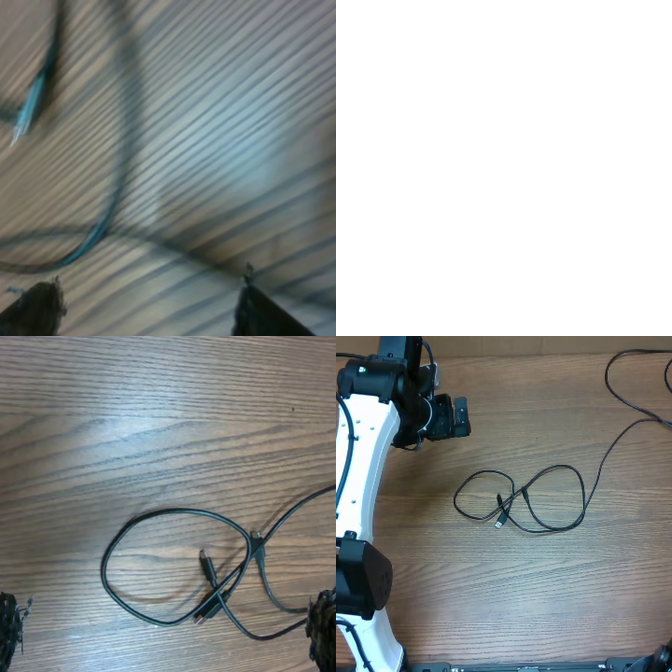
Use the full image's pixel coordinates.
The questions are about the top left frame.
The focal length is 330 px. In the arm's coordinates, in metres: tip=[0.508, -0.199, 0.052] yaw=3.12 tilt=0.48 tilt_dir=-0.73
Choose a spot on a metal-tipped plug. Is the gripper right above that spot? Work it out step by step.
Metal-tipped plug: pixel (28, 106)
Spot straight below the gripper: (198, 244)
Gap right in the picture ≈ -0.094 m
Gap up in the picture ≈ 0.063 m
Picture right, in the arm's axes = (cos(yaw), sin(yaw)) = (cos(3.12), sin(3.12)) = (-1.000, 0.022)
Picture up, in the arm's axes = (-sin(yaw), cos(yaw)) = (-0.022, -1.000)
Move = gap right × picture right + gap up × picture up = -0.094 × (-1.000, 0.022) + 0.063 × (-0.022, -1.000) = (0.093, -0.065) m
Goal = tip + move = (0.508, -0.199) + (0.093, -0.065) = (0.601, -0.264) m
Length of the move = √(0.093² + (-0.065)²) = 0.113 m
Lined up (within 0.02 m)? 0.113 ≥ 0.02, so no
